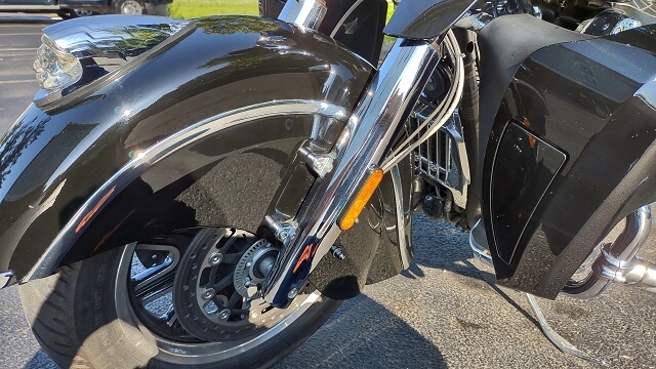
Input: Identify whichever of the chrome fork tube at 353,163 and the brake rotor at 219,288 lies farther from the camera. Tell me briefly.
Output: Looks like the brake rotor.
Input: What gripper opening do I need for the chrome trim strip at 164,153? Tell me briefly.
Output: Looks like 2 cm.
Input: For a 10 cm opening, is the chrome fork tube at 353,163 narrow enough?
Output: Yes.
